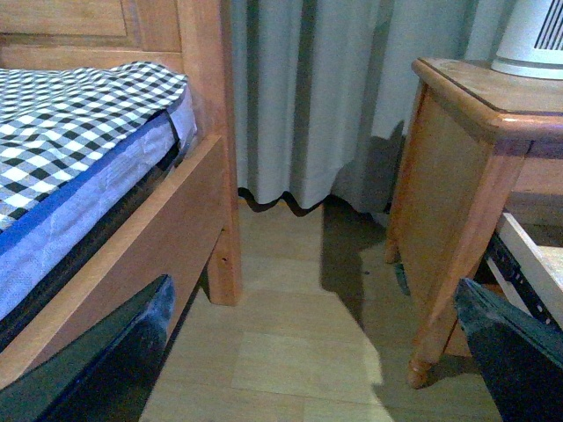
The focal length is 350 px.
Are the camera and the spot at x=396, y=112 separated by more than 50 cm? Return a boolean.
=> true
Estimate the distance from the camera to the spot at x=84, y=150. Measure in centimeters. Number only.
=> 28.8
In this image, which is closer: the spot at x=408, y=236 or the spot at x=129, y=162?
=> spot at x=129, y=162
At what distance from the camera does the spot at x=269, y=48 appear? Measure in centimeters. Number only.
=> 81.7
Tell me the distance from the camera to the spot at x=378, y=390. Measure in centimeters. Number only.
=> 60.5
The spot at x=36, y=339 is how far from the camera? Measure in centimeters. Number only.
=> 21.8
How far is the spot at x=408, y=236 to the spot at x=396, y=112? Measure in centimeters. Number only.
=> 37.7
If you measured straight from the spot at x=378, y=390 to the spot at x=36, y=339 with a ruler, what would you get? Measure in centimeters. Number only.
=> 55.2
